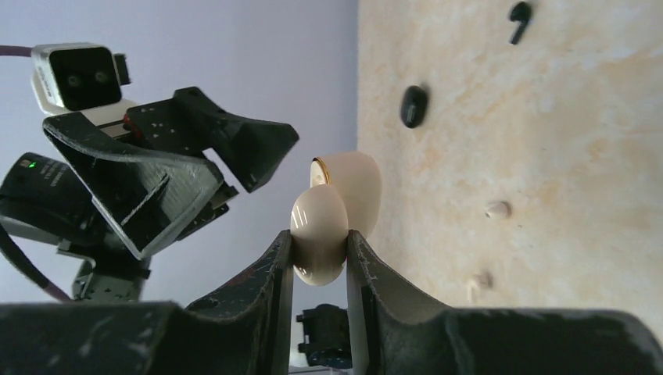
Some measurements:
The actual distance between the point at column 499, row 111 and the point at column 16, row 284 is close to 93 centimetres.
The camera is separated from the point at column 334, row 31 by 81 centimetres.
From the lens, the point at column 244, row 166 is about 25 centimetres away.
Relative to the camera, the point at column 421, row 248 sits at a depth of 46 centimetres.
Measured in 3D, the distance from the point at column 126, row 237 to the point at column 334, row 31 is 75 centimetres.
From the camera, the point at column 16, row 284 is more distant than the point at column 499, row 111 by 39 centimetres.
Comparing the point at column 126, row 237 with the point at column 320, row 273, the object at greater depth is the point at column 126, row 237.
